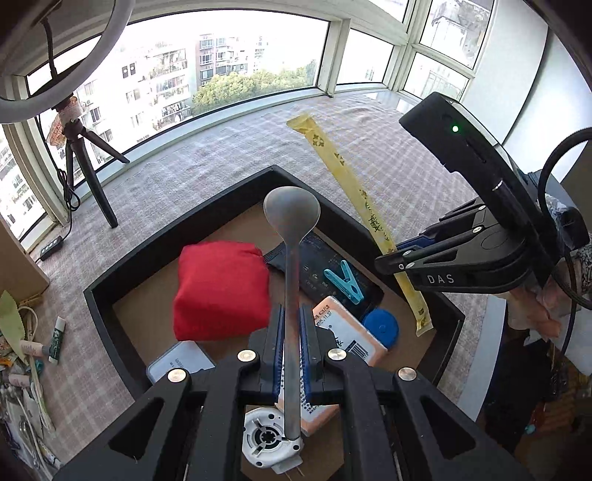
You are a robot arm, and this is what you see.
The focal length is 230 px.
**Question:** What's the length of the vector from the surface at x=273, y=103 to the surface at x=386, y=243? (in centimetres) Roughly is fine.
**Answer:** 58 cm.

**Question:** Between the surface at x=423, y=118 and the surface at x=316, y=180, how much farther out is the latter? (in centimetres) Roughly is fine.
**Answer:** 31 cm.

**Question:** depth of the surface at x=123, y=227
(in centimetres) Roughly is fine.
**Answer:** 29 cm.

**Question:** Based on this photo, what's the distance between the surface at x=425, y=317 and the surface at x=423, y=118? (in centimetres) Roughly is fine.
**Answer:** 19 cm.

